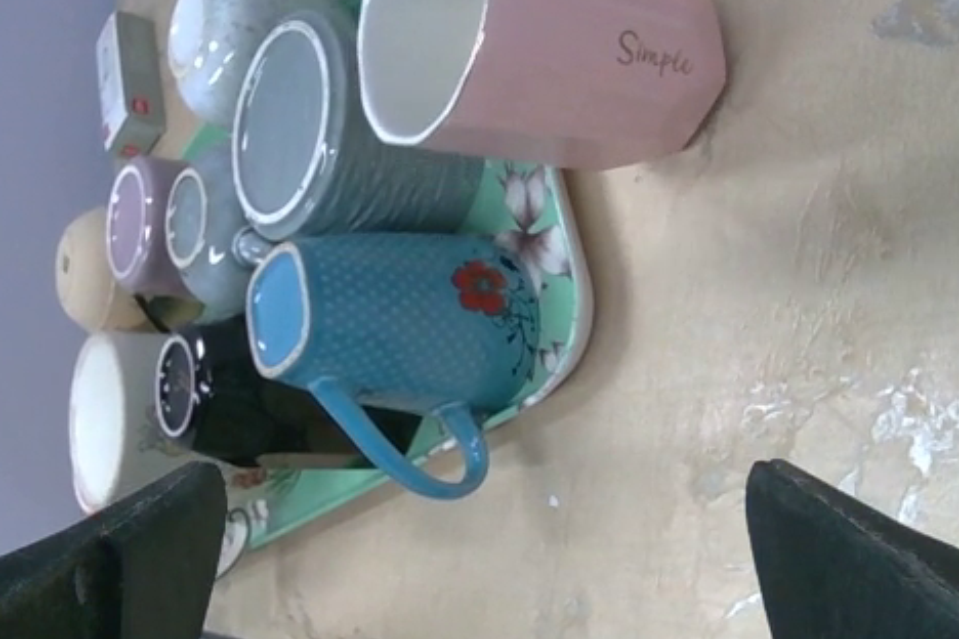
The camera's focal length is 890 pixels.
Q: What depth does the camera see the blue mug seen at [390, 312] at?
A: The camera is 0.346 m from the blue mug seen at [390, 312].
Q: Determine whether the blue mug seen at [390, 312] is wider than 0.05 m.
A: Yes.
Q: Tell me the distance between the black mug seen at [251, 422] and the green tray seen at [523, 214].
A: That's roughly 0.154 m.
